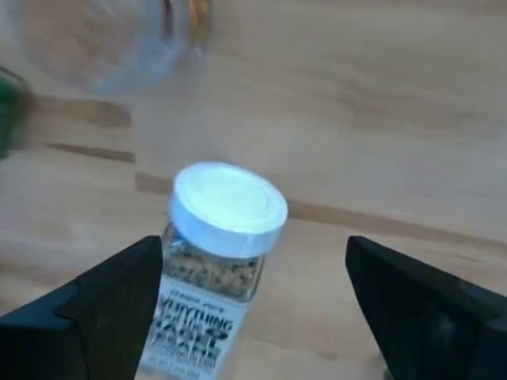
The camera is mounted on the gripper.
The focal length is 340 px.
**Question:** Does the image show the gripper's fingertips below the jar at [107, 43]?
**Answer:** yes

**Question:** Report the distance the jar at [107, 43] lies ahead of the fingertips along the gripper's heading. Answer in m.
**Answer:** 0.050

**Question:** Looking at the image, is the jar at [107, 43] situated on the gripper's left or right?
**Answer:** left

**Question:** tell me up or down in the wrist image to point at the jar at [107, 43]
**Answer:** up

